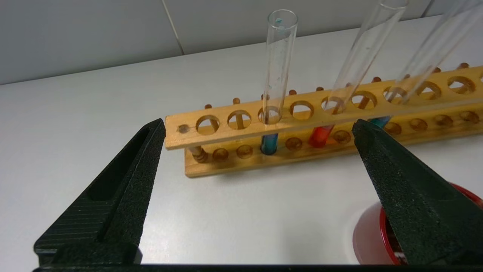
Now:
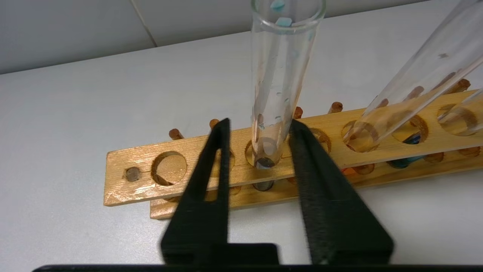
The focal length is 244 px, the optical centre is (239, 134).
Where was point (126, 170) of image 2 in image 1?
[179, 126]
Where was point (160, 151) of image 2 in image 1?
[201, 115]
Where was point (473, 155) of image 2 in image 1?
[422, 131]
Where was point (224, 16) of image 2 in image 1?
[238, 31]
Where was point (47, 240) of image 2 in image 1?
hidden
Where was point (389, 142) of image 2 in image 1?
[351, 108]
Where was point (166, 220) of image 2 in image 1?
[196, 178]
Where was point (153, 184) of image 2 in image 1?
[197, 134]
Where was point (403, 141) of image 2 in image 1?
[361, 108]
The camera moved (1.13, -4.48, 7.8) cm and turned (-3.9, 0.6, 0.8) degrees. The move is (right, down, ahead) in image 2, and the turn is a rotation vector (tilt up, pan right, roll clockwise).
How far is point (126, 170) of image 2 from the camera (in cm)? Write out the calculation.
Same point in image 1: (179, 126)
Lens distortion: small
Without the rotation = (179, 126) rotated by (3.9, -0.6, -0.8) degrees = (176, 110)
Disparity in y = 110 − 170 = -60 px
Pixels from centre = 110 − 134 = -24 px
Depth = (focal length × move down − pixels from centre × move ahead) / disparity = (244 × (-4.48) − (-24) × 7.8) / (-60) = (-1093.12 − (-187.2)) / (-60) = -905.92 / (-60) = 15.1 cm
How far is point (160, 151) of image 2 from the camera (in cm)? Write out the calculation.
Same point in image 1: (201, 115)
Lens distortion: small
Without the rotation = (201, 115) rotated by (3.9, -0.6, -0.8) degrees = (198, 99)
Disparity in y = 99 − 151 = -52 px
Pixels from centre = 99 − 134 = -35 px
Depth = (focal length × move down − pixels from centre × move ahead) / disparity = (244 × (-4.48) − (-35) × 7.8) / (-52) = (-1093.12 − (-273)) / (-52) = -820.12 / (-52) = 15.8 cm
